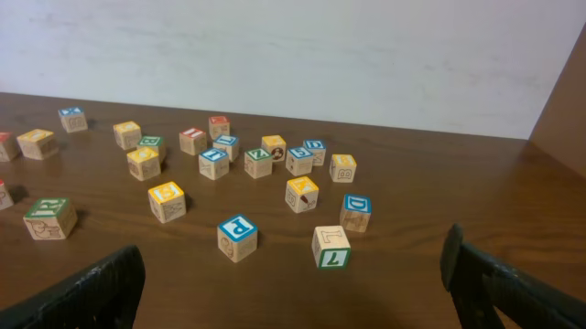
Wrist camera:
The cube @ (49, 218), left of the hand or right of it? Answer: left
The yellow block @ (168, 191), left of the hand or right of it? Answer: left
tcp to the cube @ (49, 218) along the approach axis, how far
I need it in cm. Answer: Around 16.1 cm to go.
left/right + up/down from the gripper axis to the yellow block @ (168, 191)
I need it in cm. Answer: The gripper should go 13.8 cm to the left and 9.6 cm down.
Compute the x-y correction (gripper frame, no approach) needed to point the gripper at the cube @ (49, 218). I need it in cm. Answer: To line the gripper up with the cube @ (49, 218) in its own frame, it should move 23.1 cm to the left and 9.4 cm down.
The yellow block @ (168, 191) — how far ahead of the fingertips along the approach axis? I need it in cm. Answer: Approximately 21.6 cm.
